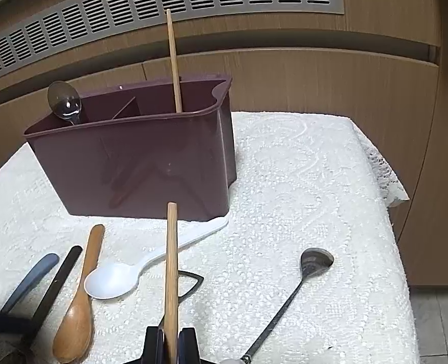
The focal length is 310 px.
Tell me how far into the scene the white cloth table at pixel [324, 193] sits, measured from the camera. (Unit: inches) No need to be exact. 12 in.
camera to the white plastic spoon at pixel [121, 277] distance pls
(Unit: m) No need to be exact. 0.23 m.
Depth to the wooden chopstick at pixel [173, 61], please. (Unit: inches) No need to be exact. 11 in.
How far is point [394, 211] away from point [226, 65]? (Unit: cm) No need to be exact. 39 cm.
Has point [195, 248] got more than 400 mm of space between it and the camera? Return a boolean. False
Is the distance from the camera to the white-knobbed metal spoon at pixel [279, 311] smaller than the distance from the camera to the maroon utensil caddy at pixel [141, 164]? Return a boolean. True
